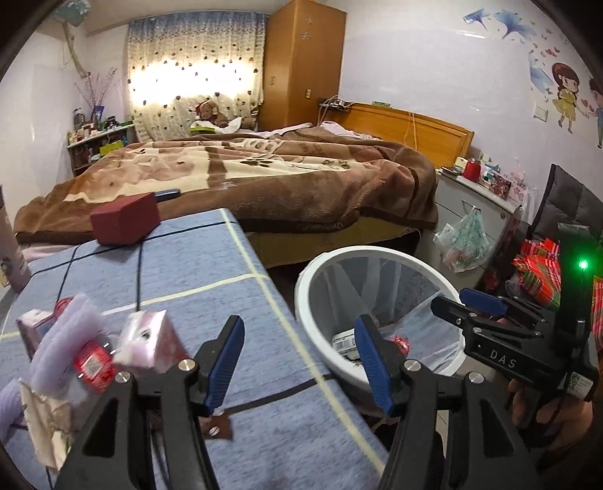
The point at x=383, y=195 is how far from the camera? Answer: 81.3 centimetres
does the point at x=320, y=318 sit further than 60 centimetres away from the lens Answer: No
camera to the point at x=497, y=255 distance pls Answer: 73.1 centimetres
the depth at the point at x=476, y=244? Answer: 74.5 centimetres
